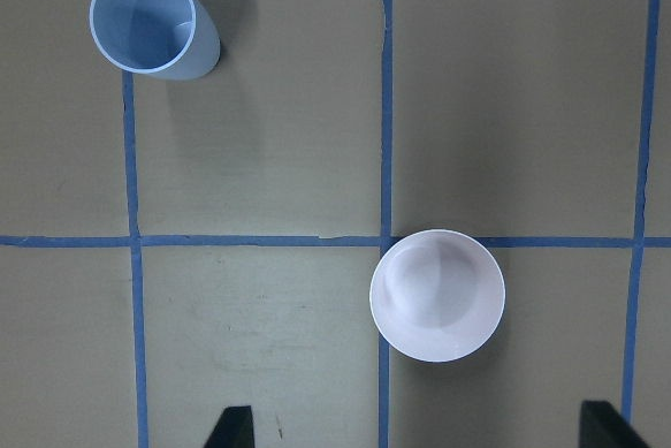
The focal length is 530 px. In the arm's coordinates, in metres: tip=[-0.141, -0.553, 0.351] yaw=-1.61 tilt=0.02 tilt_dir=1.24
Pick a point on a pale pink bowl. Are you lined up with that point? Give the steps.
Pale pink bowl: at (439, 295)
Going straight down, the gripper lands at: (390, 249)
Gap right in the image ≈ 0.047 m
Gap up in the image ≈ -0.048 m
Image right, in the arm's axes = (cos(yaw), sin(yaw)) = (cos(-1.61), sin(-1.61)) = (-0.039, -0.999)
Image up, in the arm's axes = (-sin(yaw), cos(yaw)) = (0.999, -0.039)
Move = gap right · image right + gap up · image up = 0.047 · (-0.039, -0.999) + (-0.048) · (0.999, -0.039) = (-0.050, -0.045) m
Goal = tip + move = (-0.141, -0.553) + (-0.050, -0.045) = (-0.191, -0.598) m
Distance to move = √((-0.050)² + (-0.045)²) = 0.067 m
Lined up (within 0.02 m)? 0.067 ≥ 0.02, so no
